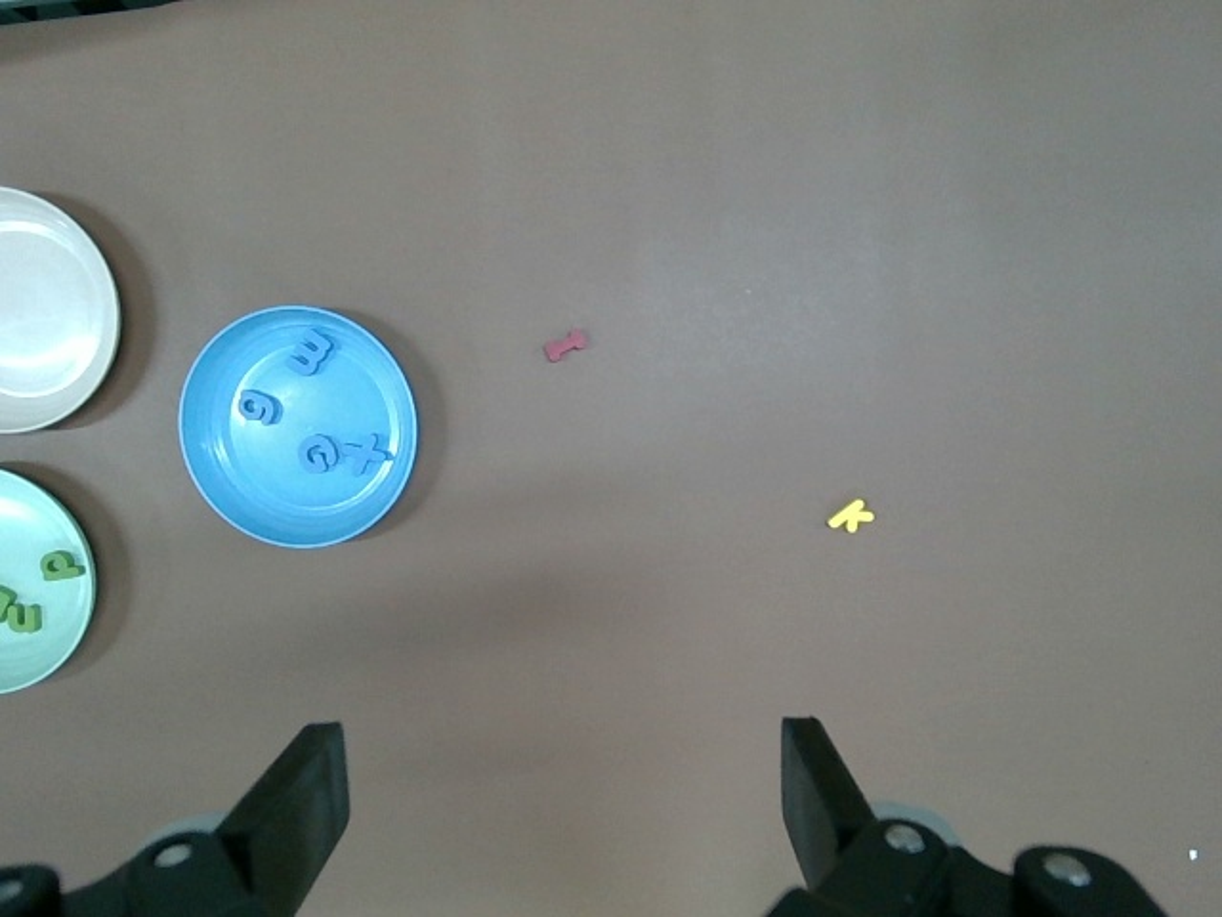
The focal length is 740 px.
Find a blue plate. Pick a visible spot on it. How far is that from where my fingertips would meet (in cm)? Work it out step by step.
Where the fingertips would meet: at (566, 730), depth ≈ 16.4 cm
Blue plate: at (298, 409), depth ≈ 61.7 cm
Forward = object depth − fingertip depth = 61.7 − 16.4 = 45.3 cm
Right of the fingertips ≈ -25.4 cm
Down from the fingertips ≈ -10.3 cm
Distance = √(forward² + right² + down²) = √(45.3² + (-25.4)² + (-10.3)²) = 52.9 cm
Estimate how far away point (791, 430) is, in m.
0.613
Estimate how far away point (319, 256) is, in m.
0.610
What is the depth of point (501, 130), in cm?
59.6
